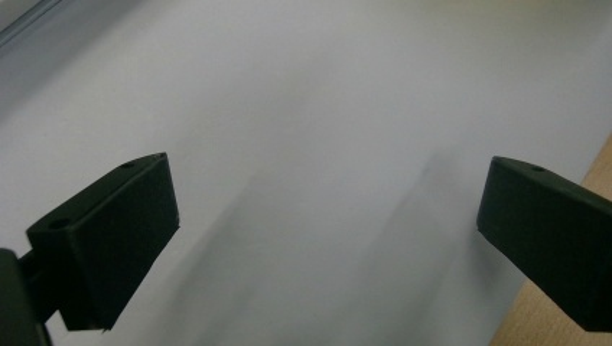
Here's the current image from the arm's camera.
deeper of the spot at pixel (x=156, y=206) and the spot at pixel (x=134, y=48) ... The spot at pixel (x=134, y=48).
the spot at pixel (x=49, y=150) camera range ... 0.14 metres.
the spot at pixel (x=406, y=39) distance from viewpoint ... 0.14 metres.
